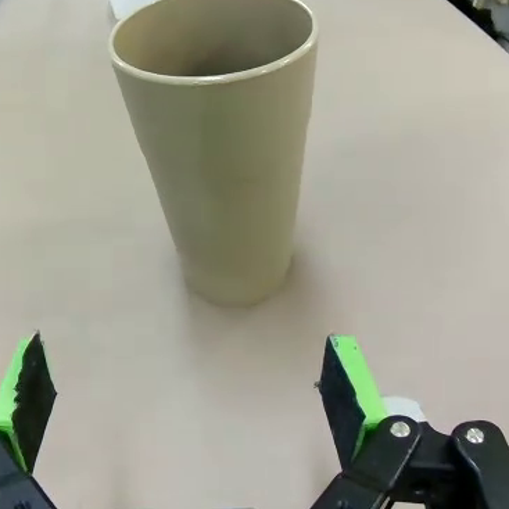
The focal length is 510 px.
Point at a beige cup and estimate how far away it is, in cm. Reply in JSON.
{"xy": [217, 119], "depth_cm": 18.6}
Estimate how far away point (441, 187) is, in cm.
32.4
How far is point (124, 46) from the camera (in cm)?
21.0
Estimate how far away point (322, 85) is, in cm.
42.8
